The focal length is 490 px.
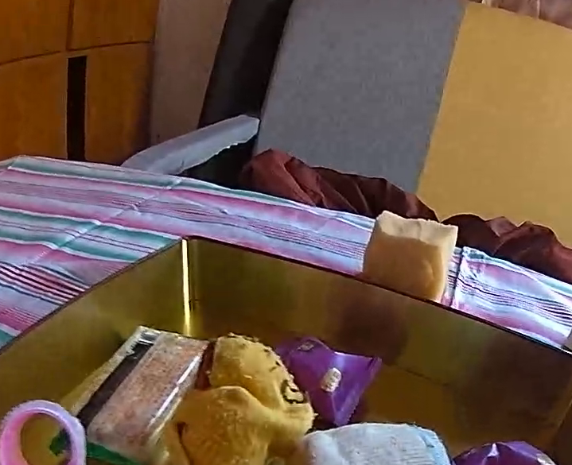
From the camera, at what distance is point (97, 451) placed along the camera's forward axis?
7.99 inches

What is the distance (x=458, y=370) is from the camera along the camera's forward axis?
0.896 ft

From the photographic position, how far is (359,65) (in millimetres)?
1022

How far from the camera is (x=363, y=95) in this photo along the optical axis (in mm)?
1024

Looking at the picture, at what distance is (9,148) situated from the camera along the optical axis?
1006mm

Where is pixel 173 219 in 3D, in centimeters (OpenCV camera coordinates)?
(-11.6, -1.7, 50.2)

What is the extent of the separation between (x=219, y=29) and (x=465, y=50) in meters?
0.74

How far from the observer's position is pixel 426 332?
27.9 centimetres

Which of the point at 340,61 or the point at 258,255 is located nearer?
the point at 258,255

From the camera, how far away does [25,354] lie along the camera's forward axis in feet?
0.75

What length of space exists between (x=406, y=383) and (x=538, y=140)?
80.9 cm

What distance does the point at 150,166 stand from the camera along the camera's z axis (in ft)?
2.49

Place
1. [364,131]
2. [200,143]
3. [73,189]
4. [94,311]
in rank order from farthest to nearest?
[364,131]
[200,143]
[73,189]
[94,311]

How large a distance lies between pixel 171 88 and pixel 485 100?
0.96 m

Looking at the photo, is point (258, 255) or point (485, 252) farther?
point (485, 252)

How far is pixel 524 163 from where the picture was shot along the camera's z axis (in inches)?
36.00

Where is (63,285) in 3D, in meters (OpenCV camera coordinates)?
(-0.187, 0.032, 0.379)

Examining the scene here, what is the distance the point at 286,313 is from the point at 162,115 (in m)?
1.34

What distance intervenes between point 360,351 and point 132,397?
14.9 centimetres

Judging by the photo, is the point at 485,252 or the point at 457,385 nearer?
the point at 457,385

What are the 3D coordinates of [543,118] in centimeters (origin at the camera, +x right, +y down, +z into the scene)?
(50.4, -26.7, 89.2)

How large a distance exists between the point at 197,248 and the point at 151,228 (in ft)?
0.54

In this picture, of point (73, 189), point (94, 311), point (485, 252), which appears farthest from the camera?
point (73, 189)
